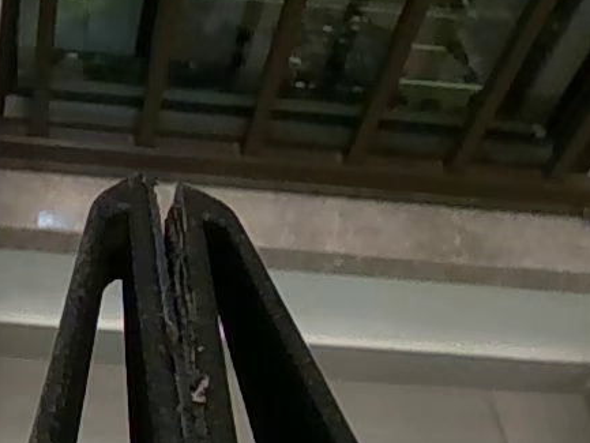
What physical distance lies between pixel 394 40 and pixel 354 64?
2.56 inches

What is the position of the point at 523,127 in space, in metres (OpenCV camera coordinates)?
(0.274, -0.117, 1.194)

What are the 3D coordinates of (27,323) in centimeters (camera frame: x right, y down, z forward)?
(-34.6, 13.4, 110.3)

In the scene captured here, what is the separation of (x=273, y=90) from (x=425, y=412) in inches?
20.46

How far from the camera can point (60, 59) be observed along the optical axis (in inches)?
37.94

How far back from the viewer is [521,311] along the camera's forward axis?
122.9 centimetres

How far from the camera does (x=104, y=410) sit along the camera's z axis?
112.7cm

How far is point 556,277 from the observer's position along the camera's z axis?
1.135 metres

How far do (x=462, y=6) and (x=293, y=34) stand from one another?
0.191 metres

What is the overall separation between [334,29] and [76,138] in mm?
313

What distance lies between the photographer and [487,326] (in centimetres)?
124.4

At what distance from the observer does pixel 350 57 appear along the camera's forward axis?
41.36 inches

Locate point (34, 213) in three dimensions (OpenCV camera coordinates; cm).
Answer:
(-29.5, -0.9, 96.8)

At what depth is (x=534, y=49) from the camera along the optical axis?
111.6 cm

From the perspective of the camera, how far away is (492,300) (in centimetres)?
120.9

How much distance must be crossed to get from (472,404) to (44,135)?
0.701m

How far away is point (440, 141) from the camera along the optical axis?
1.148 metres

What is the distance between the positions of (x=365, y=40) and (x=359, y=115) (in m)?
0.096
